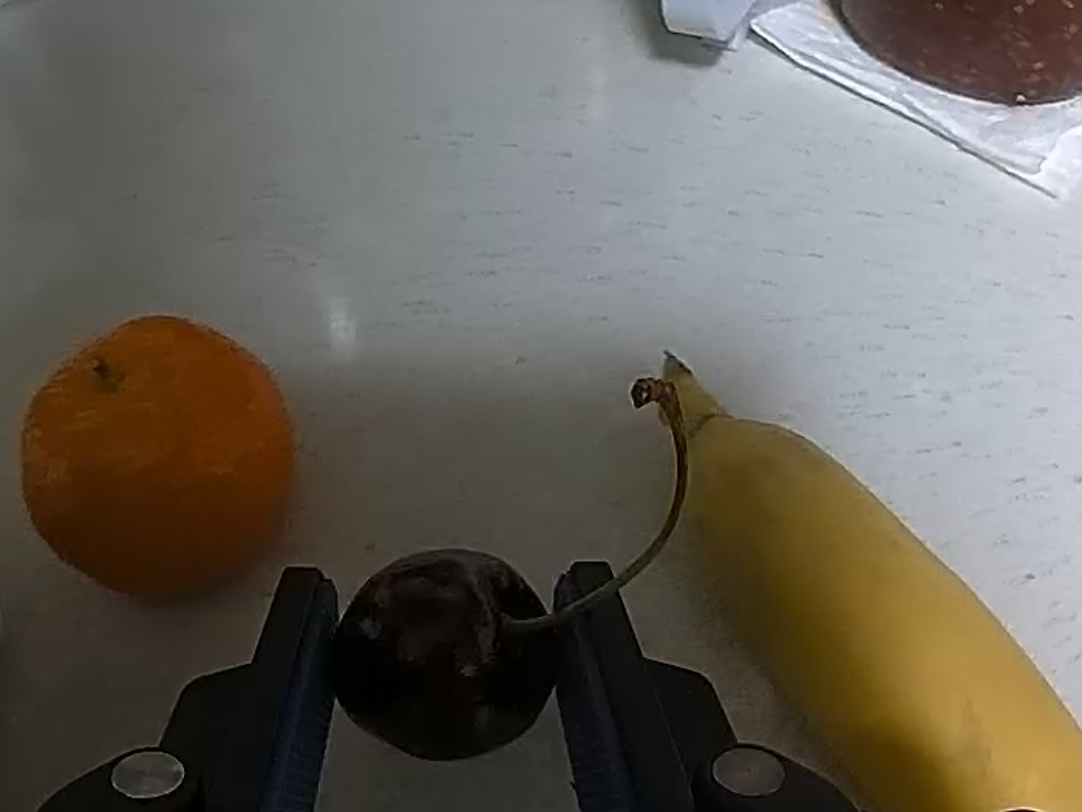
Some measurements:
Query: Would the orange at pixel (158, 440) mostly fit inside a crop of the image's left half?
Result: yes
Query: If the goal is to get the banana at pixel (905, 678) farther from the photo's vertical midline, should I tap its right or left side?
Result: left
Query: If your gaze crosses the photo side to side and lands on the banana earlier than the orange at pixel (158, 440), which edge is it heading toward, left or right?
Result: left
